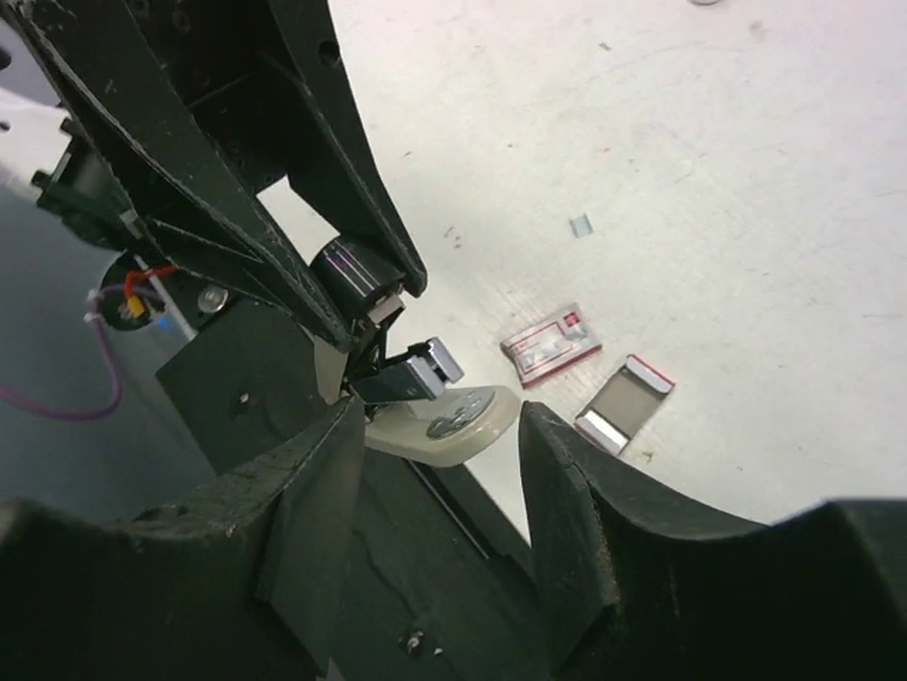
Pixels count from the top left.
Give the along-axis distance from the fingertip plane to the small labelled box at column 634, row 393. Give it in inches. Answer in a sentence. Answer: To be level with the small labelled box at column 634, row 393, the gripper must still advance 6.0 in.
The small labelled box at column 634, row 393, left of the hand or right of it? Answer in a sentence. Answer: From the hand's current position, the small labelled box at column 634, row 393 is to the right.
